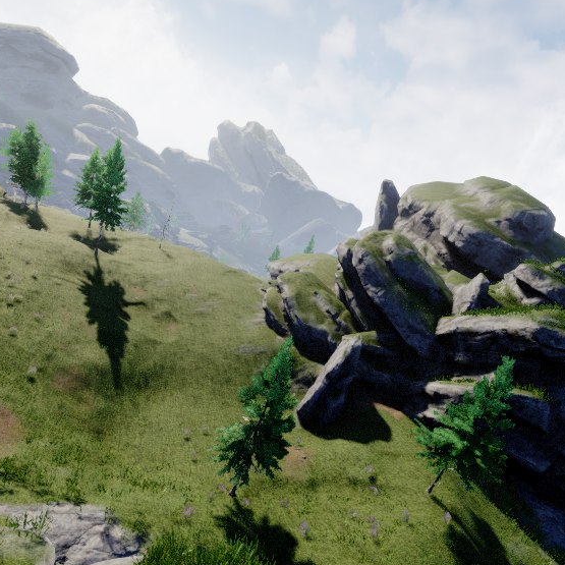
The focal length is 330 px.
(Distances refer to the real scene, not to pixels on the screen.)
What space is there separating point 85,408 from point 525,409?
30948 millimetres

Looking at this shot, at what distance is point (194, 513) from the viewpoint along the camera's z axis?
53.1 feet

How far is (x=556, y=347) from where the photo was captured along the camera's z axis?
22.0m

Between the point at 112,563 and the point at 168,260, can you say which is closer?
the point at 112,563

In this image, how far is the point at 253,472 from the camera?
69.2ft

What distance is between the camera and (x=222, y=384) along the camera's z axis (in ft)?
105

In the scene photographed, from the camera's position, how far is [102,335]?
1193 inches

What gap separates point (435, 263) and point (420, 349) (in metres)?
30.9

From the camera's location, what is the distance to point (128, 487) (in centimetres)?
1702

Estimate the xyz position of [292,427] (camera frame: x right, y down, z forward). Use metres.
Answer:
(0.56, 8.07, 17.74)

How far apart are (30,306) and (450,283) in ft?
162

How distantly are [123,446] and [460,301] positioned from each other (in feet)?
107

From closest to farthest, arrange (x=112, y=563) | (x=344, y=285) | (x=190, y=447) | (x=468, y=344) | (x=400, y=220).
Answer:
(x=112, y=563) → (x=190, y=447) → (x=468, y=344) → (x=344, y=285) → (x=400, y=220)

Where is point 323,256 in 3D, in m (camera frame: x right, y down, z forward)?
(8.60, -5.39, 69.57)

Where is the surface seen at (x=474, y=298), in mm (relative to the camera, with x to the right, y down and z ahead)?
(18512, 1671, 31605)

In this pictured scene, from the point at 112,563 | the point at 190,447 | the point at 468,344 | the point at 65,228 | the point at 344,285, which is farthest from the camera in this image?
the point at 65,228

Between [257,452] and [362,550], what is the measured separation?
785 centimetres

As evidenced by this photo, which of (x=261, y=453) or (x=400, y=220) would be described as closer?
(x=261, y=453)

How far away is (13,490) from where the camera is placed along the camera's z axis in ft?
43.1

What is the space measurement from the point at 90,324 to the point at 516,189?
223 ft

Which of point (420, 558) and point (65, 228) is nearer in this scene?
point (420, 558)

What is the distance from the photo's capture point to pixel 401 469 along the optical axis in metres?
23.6

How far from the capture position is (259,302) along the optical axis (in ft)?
158
